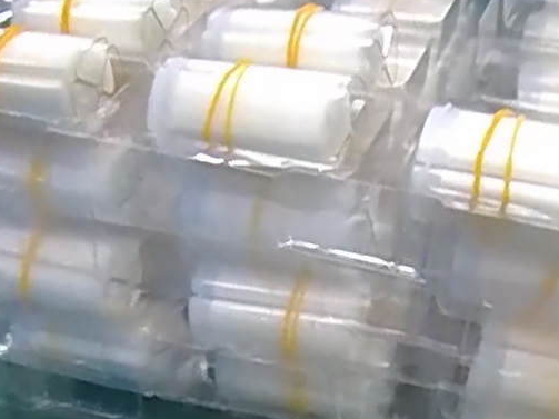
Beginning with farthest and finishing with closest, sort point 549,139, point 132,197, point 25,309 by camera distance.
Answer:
point 25,309
point 132,197
point 549,139

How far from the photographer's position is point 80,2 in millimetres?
350

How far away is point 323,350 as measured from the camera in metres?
0.302

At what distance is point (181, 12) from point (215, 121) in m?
0.098

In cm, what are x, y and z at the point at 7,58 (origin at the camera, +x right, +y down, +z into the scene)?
(-10.3, -5.7, 31.3)

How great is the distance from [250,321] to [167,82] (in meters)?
0.093

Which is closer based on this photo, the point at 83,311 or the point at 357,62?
the point at 357,62

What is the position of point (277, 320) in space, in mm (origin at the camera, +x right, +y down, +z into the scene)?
(-1, 41, 311)

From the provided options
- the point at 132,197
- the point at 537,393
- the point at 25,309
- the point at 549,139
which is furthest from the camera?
the point at 25,309

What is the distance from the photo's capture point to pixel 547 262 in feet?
0.873

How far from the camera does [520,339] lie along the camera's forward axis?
11.26 inches

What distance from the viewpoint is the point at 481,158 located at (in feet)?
0.808

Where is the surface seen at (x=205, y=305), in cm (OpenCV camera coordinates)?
(-2.8, 3.6, 31.4)

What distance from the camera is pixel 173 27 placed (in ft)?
1.169

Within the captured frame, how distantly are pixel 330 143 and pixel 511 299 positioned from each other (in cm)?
8.0

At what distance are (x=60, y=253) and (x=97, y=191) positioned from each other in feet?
0.098

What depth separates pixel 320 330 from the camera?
11.54 inches

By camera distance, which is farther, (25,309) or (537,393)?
(25,309)

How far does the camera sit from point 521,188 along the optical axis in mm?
244

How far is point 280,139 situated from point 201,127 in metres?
0.027

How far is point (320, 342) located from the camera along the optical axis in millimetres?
298

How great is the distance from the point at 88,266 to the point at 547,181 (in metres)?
0.176

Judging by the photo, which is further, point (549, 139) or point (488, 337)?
point (488, 337)
